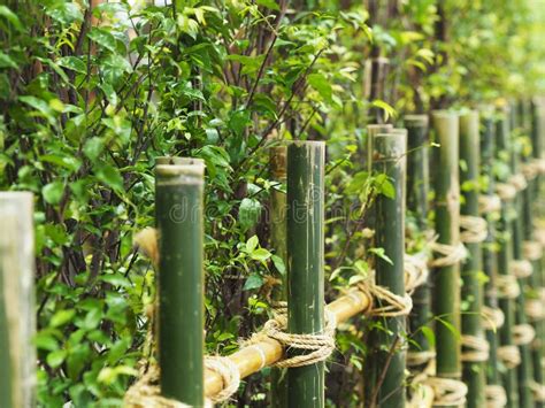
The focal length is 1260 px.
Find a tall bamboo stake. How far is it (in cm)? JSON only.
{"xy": [490, 241], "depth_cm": 285.5}
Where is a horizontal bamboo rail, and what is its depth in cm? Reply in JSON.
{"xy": [275, 348], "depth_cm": 182.7}
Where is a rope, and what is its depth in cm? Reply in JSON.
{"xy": [302, 341], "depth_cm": 183.8}
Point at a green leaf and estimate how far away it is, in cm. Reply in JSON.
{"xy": [248, 213], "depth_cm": 182.6}
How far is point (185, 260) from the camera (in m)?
1.551
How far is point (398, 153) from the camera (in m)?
2.141
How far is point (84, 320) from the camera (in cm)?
153.7
